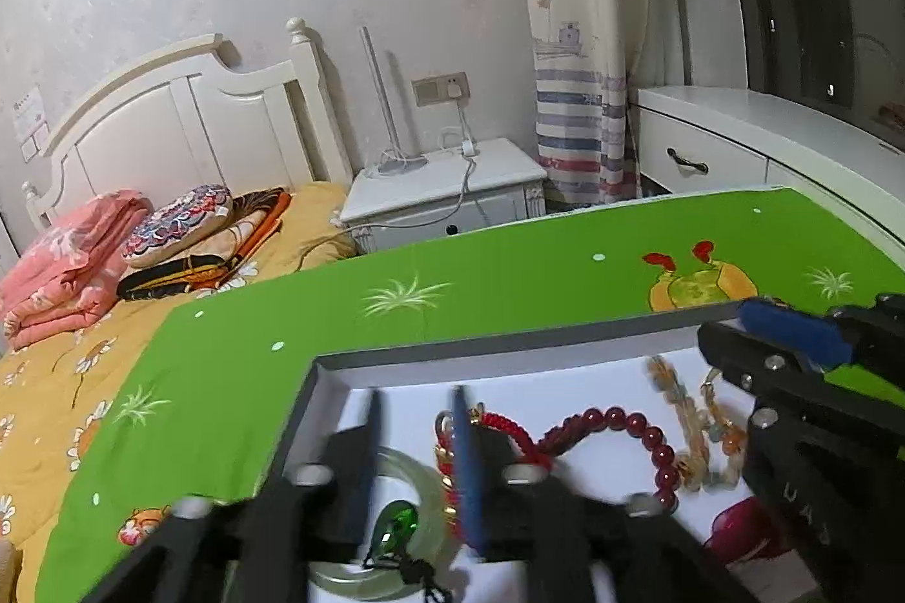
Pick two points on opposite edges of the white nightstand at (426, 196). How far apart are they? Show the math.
Real size ≈ 52.6 cm
Edge pixels: (340, 215), (544, 171)
Size in pixels = √((544 − 340)² + (215 − 171)²) = 209 px
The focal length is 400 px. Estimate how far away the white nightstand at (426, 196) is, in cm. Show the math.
Depth = focal length × real size ÷ size in pixels = 400 × 52.6 ÷ 209 = 100.7 cm
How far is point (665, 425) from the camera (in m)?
0.170
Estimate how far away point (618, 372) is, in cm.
20.5
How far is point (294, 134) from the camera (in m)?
1.165
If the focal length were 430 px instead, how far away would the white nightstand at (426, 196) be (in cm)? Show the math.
Depth = focal length × real size ÷ size in pixels = 430 × 52.6 ÷ 209 = 108.2 cm
